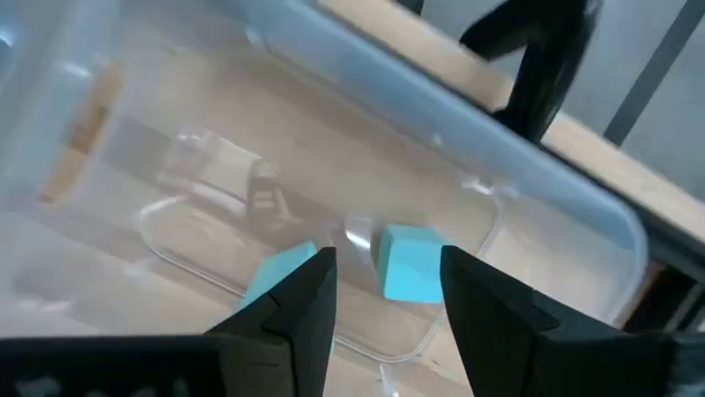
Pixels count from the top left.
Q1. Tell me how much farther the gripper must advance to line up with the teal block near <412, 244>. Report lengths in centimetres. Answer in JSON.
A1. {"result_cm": 5.4}

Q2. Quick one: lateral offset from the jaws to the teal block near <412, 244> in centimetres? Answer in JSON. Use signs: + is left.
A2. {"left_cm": -1.4}

